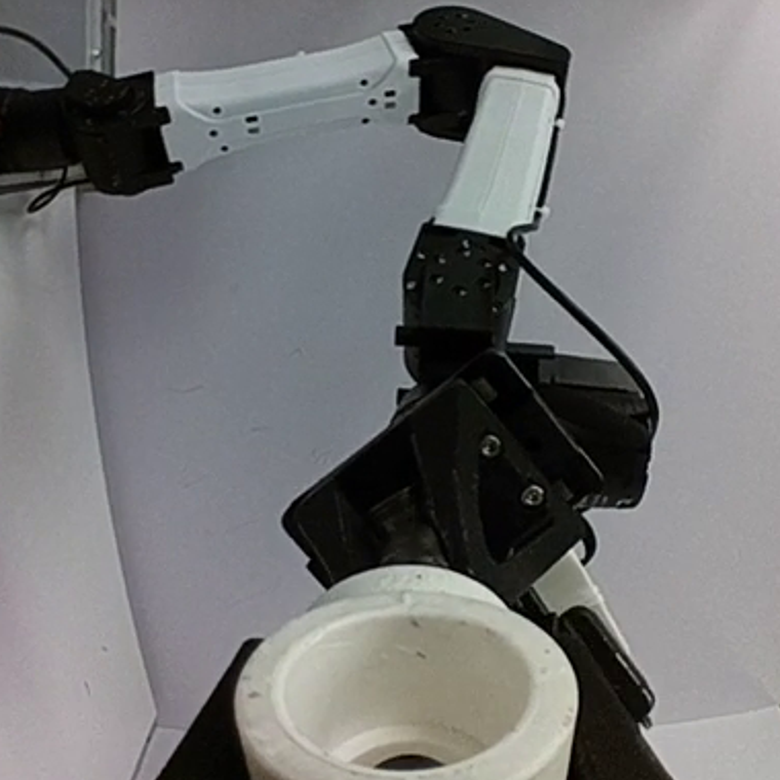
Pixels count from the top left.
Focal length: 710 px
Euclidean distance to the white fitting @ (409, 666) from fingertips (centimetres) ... 2.4
